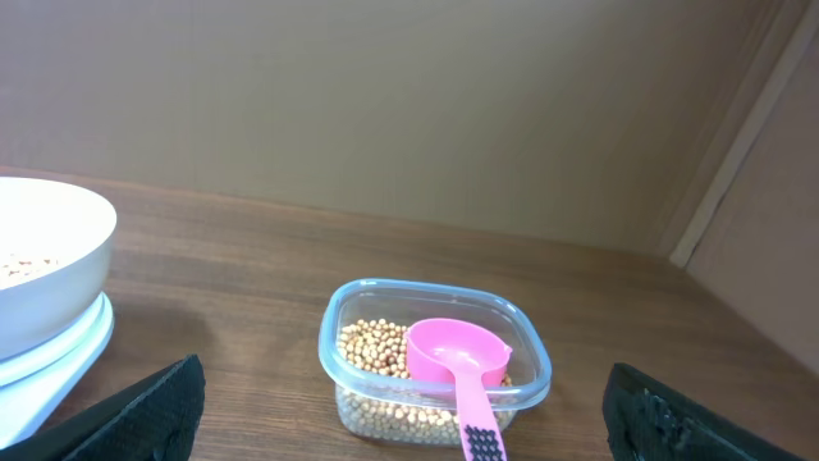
planar fingertip move to the container at <379, 398> (metres):
left: 0.016, then down: 0.123
gap fingertips the scoop at <458, 354> (metres):
0.248
the bowl at <58, 222> L/R of the gripper:
left
the scale at <41, 373> left/right from fingers (metres):
left: 0.234
end effector to the bowl at <58, 222> axial (metres):
0.229
